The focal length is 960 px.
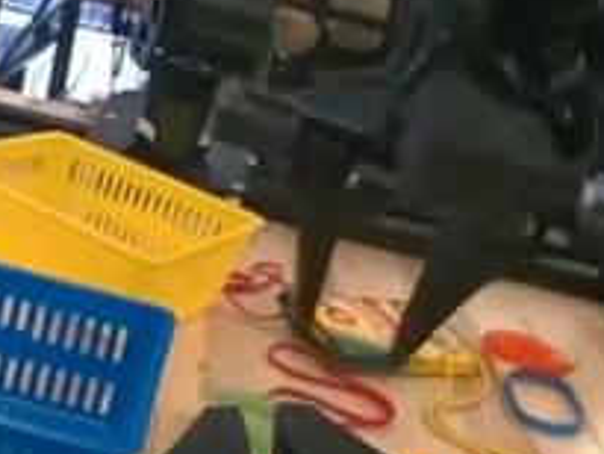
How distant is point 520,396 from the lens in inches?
21.77

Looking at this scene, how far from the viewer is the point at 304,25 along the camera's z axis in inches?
81.61

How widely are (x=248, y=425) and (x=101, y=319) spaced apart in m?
0.092

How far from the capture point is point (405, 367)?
21.08 inches

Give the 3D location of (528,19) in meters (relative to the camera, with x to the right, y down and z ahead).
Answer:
(0.079, -0.073, 0.357)

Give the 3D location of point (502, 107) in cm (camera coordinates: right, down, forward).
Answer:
(7.0, -4.2, 35.5)

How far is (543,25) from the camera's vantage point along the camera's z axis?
13.88 inches

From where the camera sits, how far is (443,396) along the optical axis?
0.525 m

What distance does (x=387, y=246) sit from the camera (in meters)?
0.727

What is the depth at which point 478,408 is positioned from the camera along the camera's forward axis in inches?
20.62

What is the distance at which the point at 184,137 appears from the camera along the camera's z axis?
69.7cm

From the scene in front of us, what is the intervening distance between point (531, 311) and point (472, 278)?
29.7cm

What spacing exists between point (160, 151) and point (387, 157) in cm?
34.0

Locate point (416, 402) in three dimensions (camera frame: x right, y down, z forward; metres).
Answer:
(0.059, 0.093, 0.510)

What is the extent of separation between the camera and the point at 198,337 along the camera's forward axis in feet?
1.661

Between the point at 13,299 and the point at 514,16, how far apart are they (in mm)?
223
